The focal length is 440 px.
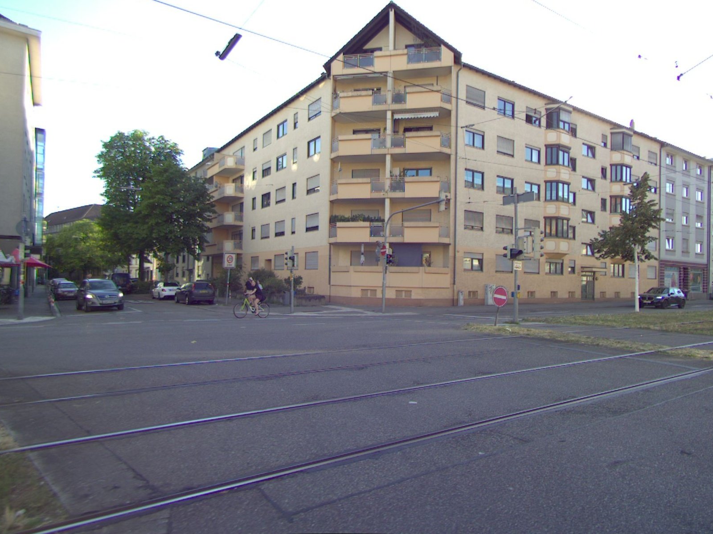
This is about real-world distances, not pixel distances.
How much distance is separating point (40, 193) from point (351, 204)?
143ft

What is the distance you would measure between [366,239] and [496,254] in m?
10.2

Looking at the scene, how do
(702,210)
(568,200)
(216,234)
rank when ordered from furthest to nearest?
(702,210) > (216,234) > (568,200)

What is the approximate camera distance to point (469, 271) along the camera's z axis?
30.6m

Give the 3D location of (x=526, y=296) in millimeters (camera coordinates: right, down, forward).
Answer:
(13070, 2175, 34194)

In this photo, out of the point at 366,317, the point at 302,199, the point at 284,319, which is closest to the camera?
the point at 284,319

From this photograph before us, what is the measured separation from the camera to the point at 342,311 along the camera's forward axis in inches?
876

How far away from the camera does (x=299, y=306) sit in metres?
24.5

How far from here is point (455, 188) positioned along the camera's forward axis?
29.8 metres

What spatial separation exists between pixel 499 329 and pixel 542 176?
26.4m

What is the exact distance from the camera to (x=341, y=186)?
94.8ft

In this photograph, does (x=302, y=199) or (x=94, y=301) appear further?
(x=302, y=199)

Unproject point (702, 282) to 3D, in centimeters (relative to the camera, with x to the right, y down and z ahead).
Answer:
(4044, 178, 5277)

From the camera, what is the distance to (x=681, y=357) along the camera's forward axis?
883 centimetres

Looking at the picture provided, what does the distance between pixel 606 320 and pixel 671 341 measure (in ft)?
18.8

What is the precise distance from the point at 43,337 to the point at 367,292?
20305 millimetres

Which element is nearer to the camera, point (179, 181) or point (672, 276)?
point (179, 181)

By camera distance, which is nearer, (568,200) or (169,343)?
(169,343)

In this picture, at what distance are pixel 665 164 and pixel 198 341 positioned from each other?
53935 millimetres

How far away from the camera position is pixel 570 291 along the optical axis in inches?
1486

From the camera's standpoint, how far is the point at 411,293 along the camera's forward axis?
28048 millimetres

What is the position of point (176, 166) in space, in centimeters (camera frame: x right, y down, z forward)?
(-1667, -894, 3997)

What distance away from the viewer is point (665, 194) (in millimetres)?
47631
